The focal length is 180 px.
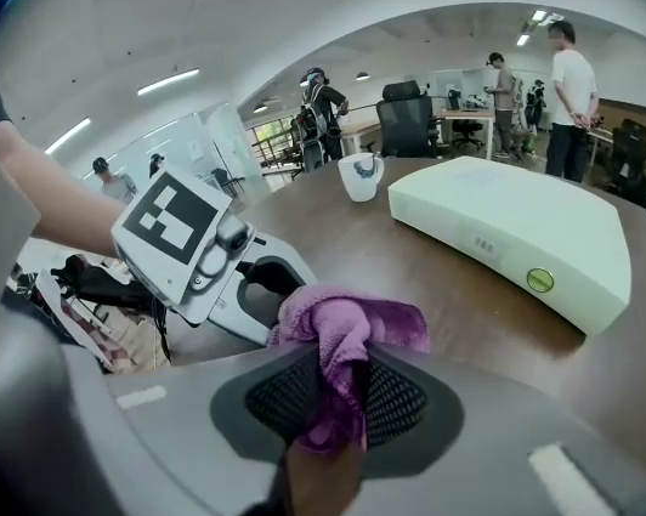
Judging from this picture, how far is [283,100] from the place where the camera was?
4106 mm

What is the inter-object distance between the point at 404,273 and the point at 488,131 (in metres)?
2.920

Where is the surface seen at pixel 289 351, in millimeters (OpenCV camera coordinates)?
(-18, 49, 91)

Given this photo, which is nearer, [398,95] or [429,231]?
[429,231]

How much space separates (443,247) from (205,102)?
6.274 meters

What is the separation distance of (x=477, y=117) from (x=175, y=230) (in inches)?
122.00

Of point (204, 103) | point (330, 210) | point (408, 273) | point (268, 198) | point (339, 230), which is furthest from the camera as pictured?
point (204, 103)

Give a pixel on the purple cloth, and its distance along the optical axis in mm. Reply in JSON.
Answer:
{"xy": [345, 318], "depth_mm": 97}

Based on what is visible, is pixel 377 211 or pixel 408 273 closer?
pixel 408 273

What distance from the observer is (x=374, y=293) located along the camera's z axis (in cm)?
21.3

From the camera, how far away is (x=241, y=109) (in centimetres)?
432.1

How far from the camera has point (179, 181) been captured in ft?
0.380

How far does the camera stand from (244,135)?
4.578 m

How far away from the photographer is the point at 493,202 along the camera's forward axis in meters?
0.164

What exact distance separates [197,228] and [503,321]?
28.6 centimetres

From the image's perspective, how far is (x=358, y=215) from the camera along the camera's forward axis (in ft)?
1.178

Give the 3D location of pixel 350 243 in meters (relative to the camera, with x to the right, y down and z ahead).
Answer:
(0.045, -0.024, 0.299)

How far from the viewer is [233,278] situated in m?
0.162
